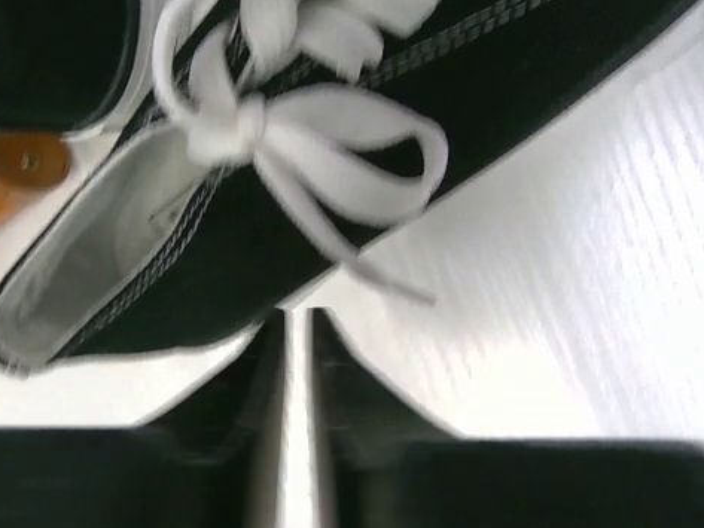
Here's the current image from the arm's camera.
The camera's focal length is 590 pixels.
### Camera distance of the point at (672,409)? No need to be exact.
16 centimeters

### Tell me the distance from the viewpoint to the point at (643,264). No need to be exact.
16 centimeters

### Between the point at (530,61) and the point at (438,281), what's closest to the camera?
the point at (530,61)

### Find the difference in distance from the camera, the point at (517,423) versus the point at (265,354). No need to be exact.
7 centimeters

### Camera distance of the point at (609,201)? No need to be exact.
15 centimeters

